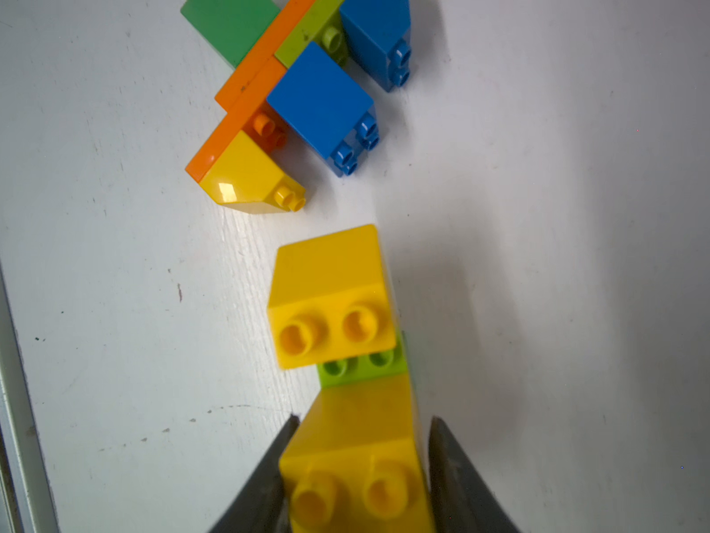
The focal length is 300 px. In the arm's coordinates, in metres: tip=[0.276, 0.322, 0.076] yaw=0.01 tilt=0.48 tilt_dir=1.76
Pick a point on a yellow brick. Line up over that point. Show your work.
Yellow brick: pixel (355, 452)
Where the gripper would land: (360, 435)
Offset right in the image ~ 0.002 m
Offset up in the image ~ 0.011 m (measured parallel to the ground, though from here the point appears below the landing spot)
Image right, in the arm's axes = (cos(yaw), sin(yaw)) = (cos(0.01), sin(0.01)) = (1.000, 0.010)
Image up, in the arm's axes = (-sin(yaw), cos(yaw)) = (-0.010, 1.000)
Move = offset right * image right + offset up * image up = 0.002 * (1.000, 0.010) + 0.011 * (-0.010, 1.000) = (0.002, 0.011) m
Goal = tip + move = (0.276, 0.322) + (0.002, 0.011) = (0.278, 0.333) m
Length of the move = sqrt(0.002**2 + 0.011**2) = 0.011 m
Lined up to begin with (within 0.02 m)? 0.011 < 0.02, so yes
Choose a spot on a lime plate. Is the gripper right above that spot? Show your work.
Lime plate: pixel (362, 370)
Where the gripper would land: (360, 435)
Offset right in the image ~ 0.001 m
Offset up in the image ~ 0.020 m
Image right, in the arm's axes = (cos(yaw), sin(yaw)) = (cos(0.01), sin(0.01)) = (1.000, 0.010)
Image up, in the arm's axes = (-sin(yaw), cos(yaw)) = (-0.010, 1.000)
Move = offset right * image right + offset up * image up = 0.001 * (1.000, 0.010) + 0.020 * (-0.010, 1.000) = (0.001, 0.020) m
Goal = tip + move = (0.276, 0.322) + (0.001, 0.020) = (0.277, 0.342) m
Length of the move = sqrt(0.001**2 + 0.020**2) = 0.02002 m
Lined up (within 0.02 m)? 0.02002 >= 0.02, so no
